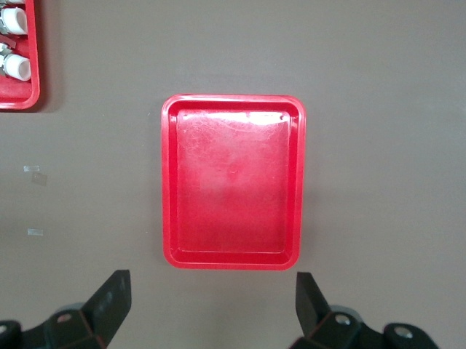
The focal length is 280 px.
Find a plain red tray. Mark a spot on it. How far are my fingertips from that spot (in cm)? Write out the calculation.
Where the fingertips would meet: at (216, 278), depth ≈ 16.4 cm
Plain red tray: at (234, 148), depth ≈ 54.8 cm
Ahead = object depth - fingertip depth = 54.8 - 16.4 = 38.4 cm
Right of the fingertips ≈ 0.9 cm
Down from the fingertips ≈ -11.2 cm
Total distance = √(ahead² + right² + down²) = √(38.4² + 0.9² + (-11.2)²) = 40.0 cm
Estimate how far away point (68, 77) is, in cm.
53.8
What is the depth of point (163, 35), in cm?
52.7
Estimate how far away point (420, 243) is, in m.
0.57
